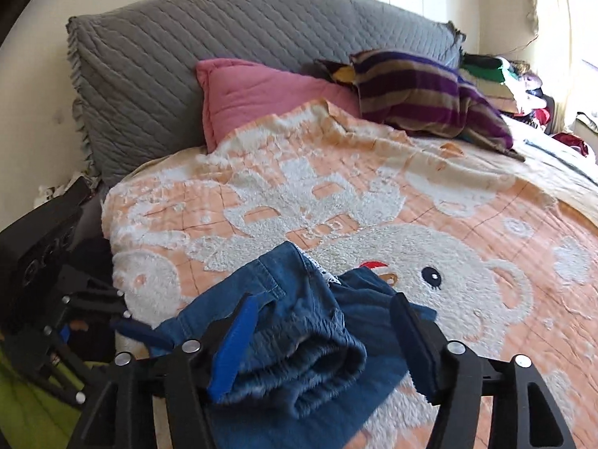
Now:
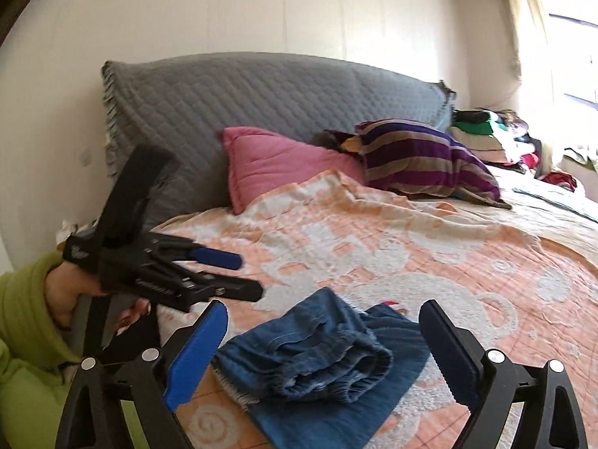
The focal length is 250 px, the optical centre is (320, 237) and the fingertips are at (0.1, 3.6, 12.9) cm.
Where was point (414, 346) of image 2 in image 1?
[394, 338]
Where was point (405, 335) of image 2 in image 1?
[388, 320]
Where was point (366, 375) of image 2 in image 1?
[327, 378]
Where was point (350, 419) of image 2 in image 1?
[300, 438]
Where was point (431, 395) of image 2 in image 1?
[416, 405]
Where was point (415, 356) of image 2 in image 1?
[396, 353]
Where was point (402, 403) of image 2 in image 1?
[375, 416]
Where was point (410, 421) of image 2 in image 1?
[382, 442]
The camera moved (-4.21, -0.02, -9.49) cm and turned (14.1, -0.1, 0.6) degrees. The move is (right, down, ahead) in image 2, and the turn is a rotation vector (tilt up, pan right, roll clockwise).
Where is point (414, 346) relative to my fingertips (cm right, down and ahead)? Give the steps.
Same point in image 1: (394, 338)
Lens distortion: too large to triangulate
Estimated depth ≈ 26.1 cm
Right of the camera ≈ 11.1 cm
Down from the camera ≈ 12.8 cm
From the fingertips = (right, down, depth) - fingertips = (11.1, 12.8, 26.1) - (0.1, 3.6, 12.9) = (11.0, 9.2, 13.2) cm
Between the fingers? no
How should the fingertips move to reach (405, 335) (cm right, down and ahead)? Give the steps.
Same point in image 1: (388, 320)
Lens distortion: too large to triangulate
Estimated depth ≈ 27.7 cm
Right of the camera ≈ 10.4 cm
Down from the camera ≈ 12.0 cm
From the fingertips = (right, down, depth) - fingertips = (10.4, 12.0, 27.7) - (0.1, 3.6, 12.9) = (10.3, 8.4, 14.8) cm
Between the fingers? no
